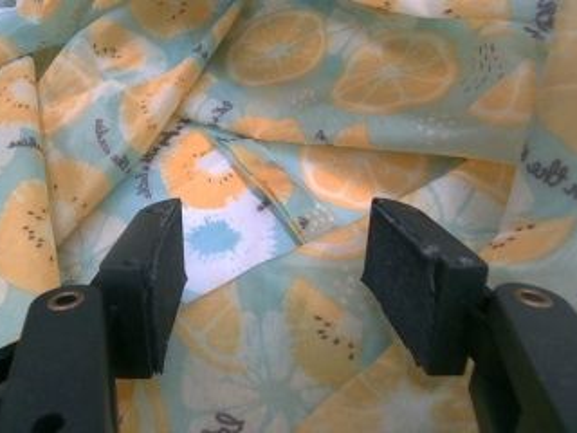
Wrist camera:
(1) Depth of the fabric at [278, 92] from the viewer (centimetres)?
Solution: 16.7
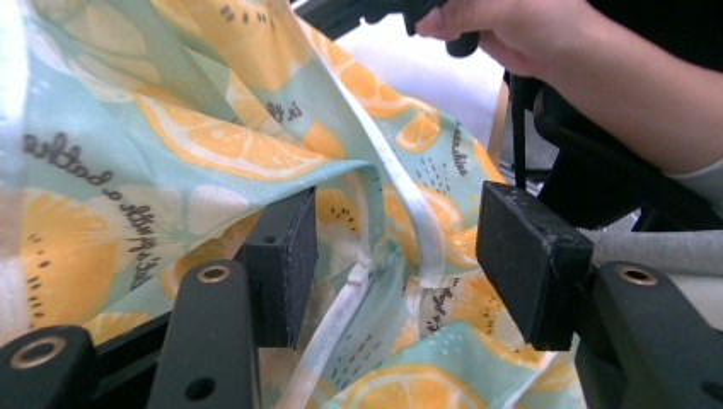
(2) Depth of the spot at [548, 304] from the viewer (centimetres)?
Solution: 7.7
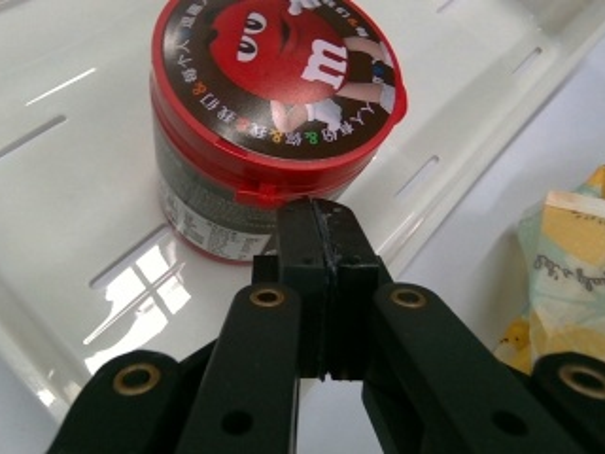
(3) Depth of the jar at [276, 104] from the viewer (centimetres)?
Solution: 10.1
